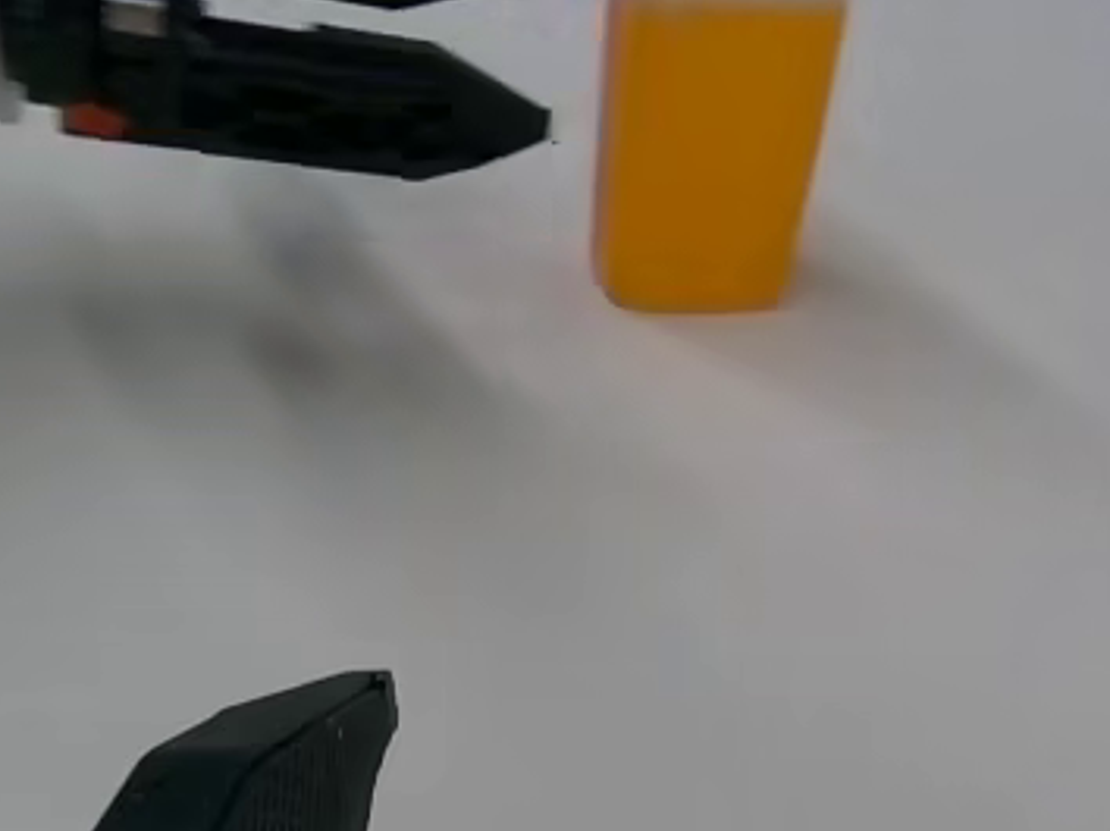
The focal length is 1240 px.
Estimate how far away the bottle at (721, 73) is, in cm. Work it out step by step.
Real size ≈ 5.6 cm
Edges: (604, 65), (832, 82)
Size in the image = sqrt((832 - 604)^2 + (82 - 65)^2) = 229 px
Distance from the camera = focal length * real size / size in the image = 1240 * 5.6 / 229 = 30.3 cm
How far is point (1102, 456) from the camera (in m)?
0.322
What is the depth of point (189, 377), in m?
0.295
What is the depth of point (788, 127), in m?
0.307
